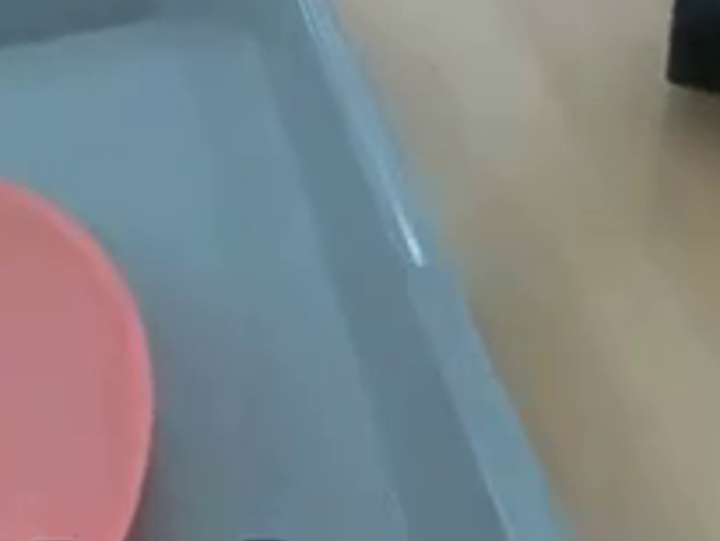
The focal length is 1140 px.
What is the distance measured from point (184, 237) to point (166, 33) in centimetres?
12.4

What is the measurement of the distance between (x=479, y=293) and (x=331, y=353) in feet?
0.133

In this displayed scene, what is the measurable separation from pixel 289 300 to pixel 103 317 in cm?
5.3

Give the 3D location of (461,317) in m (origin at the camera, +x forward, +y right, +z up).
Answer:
(0.242, 0.019, -0.010)

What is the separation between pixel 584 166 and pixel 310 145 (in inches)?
2.79

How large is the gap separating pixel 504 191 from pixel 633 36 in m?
0.093

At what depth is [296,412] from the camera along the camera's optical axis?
248 millimetres

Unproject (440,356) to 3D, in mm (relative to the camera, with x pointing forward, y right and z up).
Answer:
(233, 15, -17)

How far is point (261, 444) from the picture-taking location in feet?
0.789

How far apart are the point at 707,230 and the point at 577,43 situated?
10.2 centimetres

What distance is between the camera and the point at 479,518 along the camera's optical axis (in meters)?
0.208

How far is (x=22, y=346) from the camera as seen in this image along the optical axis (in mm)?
250

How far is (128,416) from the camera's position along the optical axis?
21.9cm

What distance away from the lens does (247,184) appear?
324mm

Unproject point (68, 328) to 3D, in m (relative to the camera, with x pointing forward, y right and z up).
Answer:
(0.247, -0.064, -0.012)

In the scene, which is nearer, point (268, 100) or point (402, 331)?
point (402, 331)

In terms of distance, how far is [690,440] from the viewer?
242 mm

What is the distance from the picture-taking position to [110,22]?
0.410 meters

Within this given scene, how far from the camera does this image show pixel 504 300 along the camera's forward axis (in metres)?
0.281

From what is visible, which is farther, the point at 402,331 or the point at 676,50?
the point at 676,50
